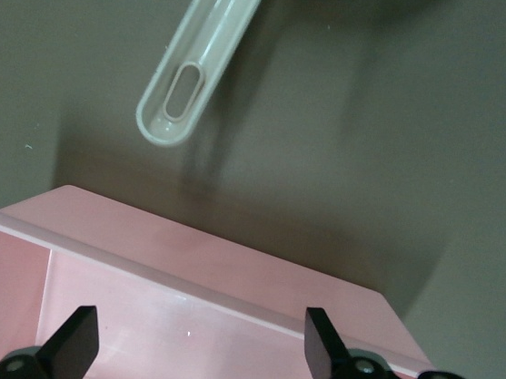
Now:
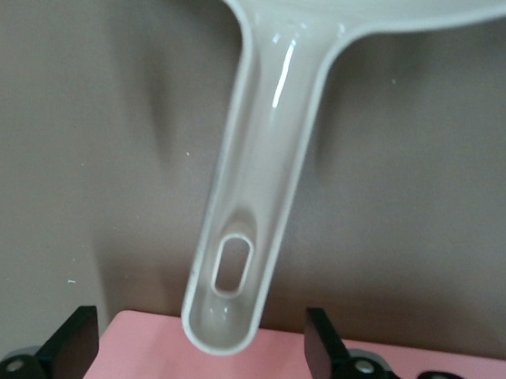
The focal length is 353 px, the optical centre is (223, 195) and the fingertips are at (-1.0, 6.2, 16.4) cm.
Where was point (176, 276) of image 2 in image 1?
[124, 159]
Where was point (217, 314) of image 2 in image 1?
[163, 124]
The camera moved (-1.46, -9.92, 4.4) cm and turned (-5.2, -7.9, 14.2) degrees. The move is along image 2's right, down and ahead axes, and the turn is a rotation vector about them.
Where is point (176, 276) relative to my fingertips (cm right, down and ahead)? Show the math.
Match in image 1: (124, 159)
Lens distortion: small
Without the rotation = (124, 159) rotated by (5.2, 7.9, -14.2) degrees = (164, 147)
Shift in y = 147 − 276 = -129 px
Pixels from centre = 147 − 195 = -48 px
Depth = (focal length × move down − pixels from centre × move ahead) ÷ shift = (353 × (-9.92) − (-48) × 4.4) ÷ (-129) = (-3501.76 − (-211.2)) ÷ (-129) = -3290.56 ÷ (-129) = 25.5 cm
Right of the camera = (x − centre x) × depth ÷ focal length = (176 − 223) × 25.5 ÷ 353 = -3.4 cm
Down from the camera = (y − centre y) × depth ÷ focal length = (276 − 195) × 25.5 ÷ 353 = 5.9 cm
From the fingertips = (right, down, depth) − fingertips = (-3.4, 5.9, 25.5) − (-1.0, 6.2, 16.4) = (-2.4, -0.3, 9.1) cm
Between the fingers? no
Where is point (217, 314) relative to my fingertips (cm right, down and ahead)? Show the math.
Match in image 1: (163, 124)
Lens distortion: small
Without the rotation = (163, 124) rotated by (5.2, 7.9, -14.2) degrees = (192, 103)
Shift in y = 103 − 314 = -211 px
Pixels from centre = 103 − 195 = -92 px
Depth = (focal length × move down − pixels from centre × move ahead) ÷ shift = (353 × (-9.92) − (-92) × 4.4) ÷ (-211) = (-3501.76 − (-404.8)) ÷ (-211) = -3096.96 ÷ (-211) = 14.7 cm
Right of the camera = (x − centre x) × depth ÷ focal length = (217 − 223) × 14.7 ÷ 353 = -0.2 cm
Down from the camera = (y − centre y) × depth ÷ focal length = (314 − 195) × 14.7 ÷ 353 = 5.0 cm
From the fingertips = (right, down, depth) − fingertips = (-0.2, 5.0, 14.7) − (-1.0, 6.2, 16.4) = (0.8, -1.2, -1.7) cm
Between the fingers? maybe
